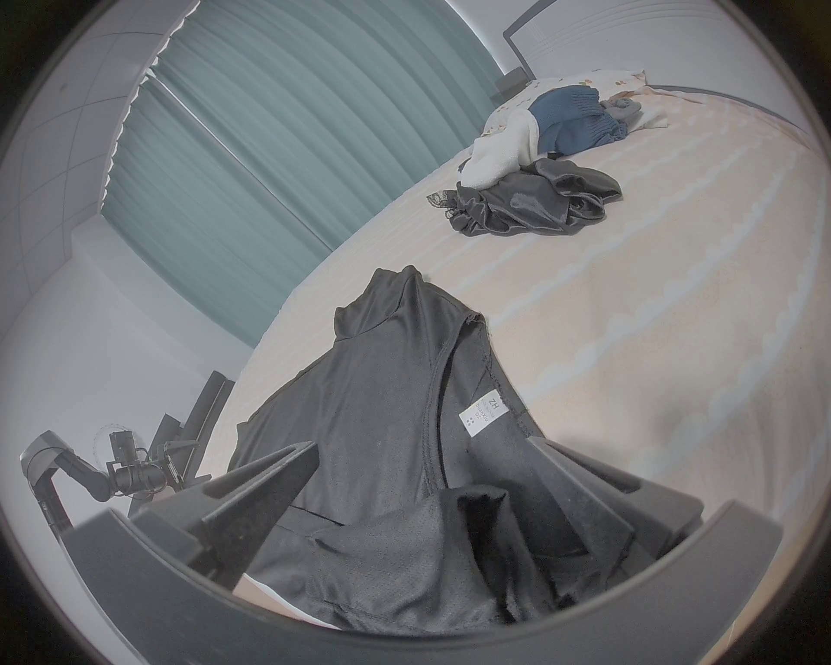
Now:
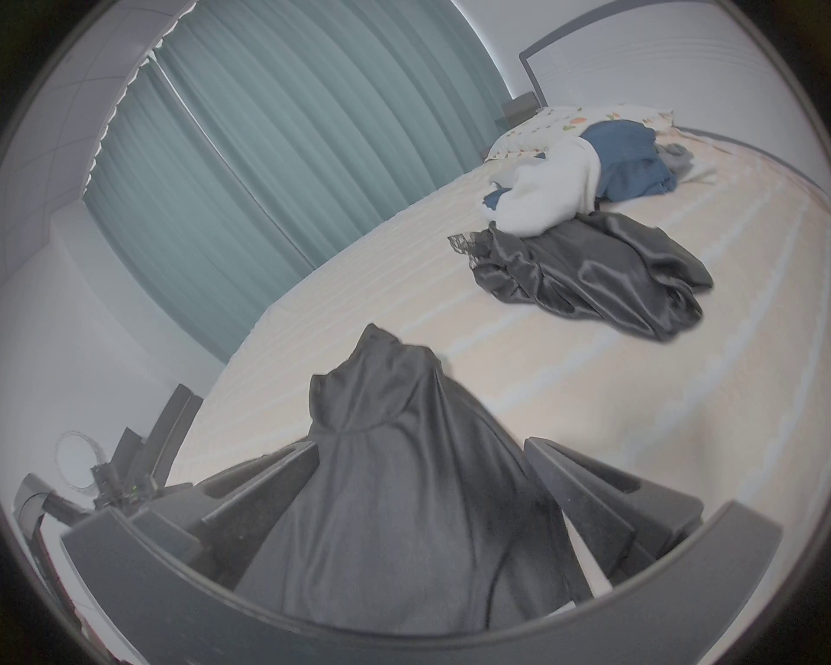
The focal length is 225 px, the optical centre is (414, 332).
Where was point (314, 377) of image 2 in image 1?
[338, 309]
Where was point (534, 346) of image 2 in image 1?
[482, 255]
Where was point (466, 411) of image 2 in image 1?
[432, 294]
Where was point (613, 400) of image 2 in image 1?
[526, 271]
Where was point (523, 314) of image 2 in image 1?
[479, 240]
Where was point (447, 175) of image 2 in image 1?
[448, 151]
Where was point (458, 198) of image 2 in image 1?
[453, 171]
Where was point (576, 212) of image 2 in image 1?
[520, 165]
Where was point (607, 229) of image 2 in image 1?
[535, 171]
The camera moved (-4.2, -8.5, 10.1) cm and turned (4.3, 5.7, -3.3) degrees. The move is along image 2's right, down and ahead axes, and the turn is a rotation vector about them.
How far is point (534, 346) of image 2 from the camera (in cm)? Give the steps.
Same point in image 1: (482, 255)
Lens distortion: too large to triangulate
Depth by eye ≈ 18.5 cm
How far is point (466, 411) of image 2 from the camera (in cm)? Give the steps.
Same point in image 1: (432, 294)
Lens distortion: small
With the camera's turn undone = (432, 294) rotated by (-4.3, -5.7, 3.3) degrees = (411, 312)
Disparity in y = 312 − 411 = -99 px
Pixels from centre = 312 − 332 = -20 px
Depth = (focal length × move down − pixels from centre × move ahead) / disparity = (225 × (-8.5) − (-20) × 10.1) / (-99) = (-1912.5 − (-202)) / (-99) = -1710.5 / (-99) = 17.3 cm
